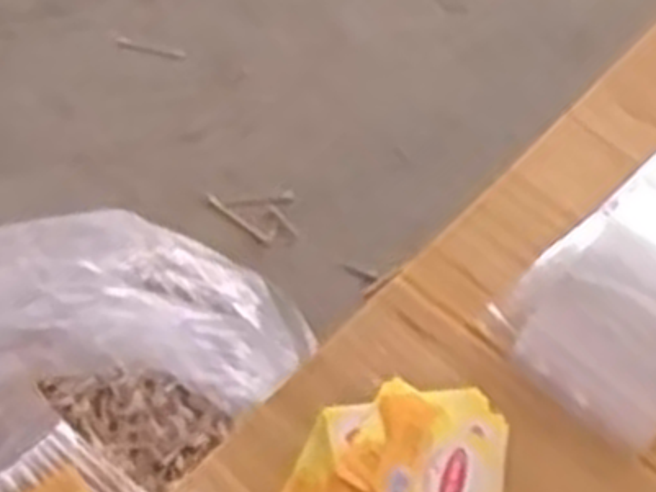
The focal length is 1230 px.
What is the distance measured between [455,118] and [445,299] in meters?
0.681

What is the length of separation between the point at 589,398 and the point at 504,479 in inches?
1.79

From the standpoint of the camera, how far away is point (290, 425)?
50.4cm

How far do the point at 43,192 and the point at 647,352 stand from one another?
2.564ft

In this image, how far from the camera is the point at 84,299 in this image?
0.846 meters

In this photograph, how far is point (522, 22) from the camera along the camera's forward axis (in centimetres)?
119.5

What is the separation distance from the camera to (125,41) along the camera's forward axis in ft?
3.911

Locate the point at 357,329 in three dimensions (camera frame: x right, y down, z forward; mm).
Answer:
(12, 34, 517)

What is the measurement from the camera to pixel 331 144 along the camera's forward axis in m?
1.175

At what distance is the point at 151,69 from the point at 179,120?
76 millimetres

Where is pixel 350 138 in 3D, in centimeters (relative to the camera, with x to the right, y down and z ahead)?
(2.2, -10.4, 118.5)

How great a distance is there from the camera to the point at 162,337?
87.8cm

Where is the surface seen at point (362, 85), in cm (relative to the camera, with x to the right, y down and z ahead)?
(3.4, -15.9, 121.6)

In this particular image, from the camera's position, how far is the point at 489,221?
542 millimetres

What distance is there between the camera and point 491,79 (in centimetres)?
119.1

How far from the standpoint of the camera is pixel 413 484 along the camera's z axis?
0.479 meters

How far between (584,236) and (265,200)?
62.0cm

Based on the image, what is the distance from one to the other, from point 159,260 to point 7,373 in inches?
5.68
